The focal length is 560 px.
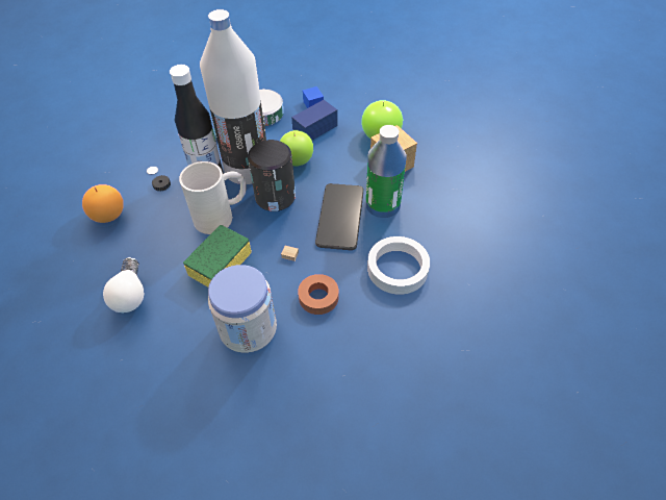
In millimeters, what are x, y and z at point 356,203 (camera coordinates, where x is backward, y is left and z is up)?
(-997, -42, 83)

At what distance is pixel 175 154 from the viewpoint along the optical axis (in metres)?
1.09

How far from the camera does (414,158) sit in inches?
41.16

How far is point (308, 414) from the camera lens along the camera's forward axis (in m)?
0.77

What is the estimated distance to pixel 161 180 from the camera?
103.9 cm

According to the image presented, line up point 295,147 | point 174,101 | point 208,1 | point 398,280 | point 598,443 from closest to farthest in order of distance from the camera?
point 598,443 → point 398,280 → point 295,147 → point 174,101 → point 208,1

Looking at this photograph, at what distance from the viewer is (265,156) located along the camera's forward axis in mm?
927

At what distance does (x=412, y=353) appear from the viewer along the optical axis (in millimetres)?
823

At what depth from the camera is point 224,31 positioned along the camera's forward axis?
828 mm

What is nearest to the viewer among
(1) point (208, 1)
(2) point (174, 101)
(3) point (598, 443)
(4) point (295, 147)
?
(3) point (598, 443)

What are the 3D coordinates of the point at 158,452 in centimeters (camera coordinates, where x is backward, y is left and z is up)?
(-74.0, 23.2, -27.0)

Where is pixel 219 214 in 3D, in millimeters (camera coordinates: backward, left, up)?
(-939, 193, 61)

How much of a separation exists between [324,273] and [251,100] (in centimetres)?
30.7

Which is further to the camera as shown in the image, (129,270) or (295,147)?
(295,147)

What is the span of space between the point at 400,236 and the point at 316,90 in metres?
0.42

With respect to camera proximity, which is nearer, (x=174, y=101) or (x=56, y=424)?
(x=56, y=424)

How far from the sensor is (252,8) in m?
1.42

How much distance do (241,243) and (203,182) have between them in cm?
13.9

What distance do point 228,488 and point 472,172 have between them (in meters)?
0.69

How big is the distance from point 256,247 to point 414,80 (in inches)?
22.00

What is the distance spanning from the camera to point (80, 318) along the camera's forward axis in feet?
2.85

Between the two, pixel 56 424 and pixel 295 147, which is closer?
pixel 56 424

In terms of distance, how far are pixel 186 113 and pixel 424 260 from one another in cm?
45.8
